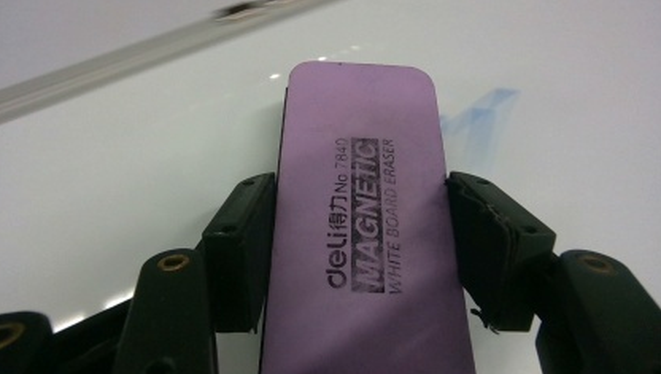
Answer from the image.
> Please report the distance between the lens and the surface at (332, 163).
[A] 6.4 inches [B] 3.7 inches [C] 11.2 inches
[B]
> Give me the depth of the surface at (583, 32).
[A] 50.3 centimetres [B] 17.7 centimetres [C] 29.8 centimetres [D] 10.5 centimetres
[B]
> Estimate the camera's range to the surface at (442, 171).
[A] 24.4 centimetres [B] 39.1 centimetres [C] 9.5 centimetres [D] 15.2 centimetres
[C]
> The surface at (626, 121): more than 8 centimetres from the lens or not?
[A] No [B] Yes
[B]
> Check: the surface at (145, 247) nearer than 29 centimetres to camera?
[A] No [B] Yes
[B]
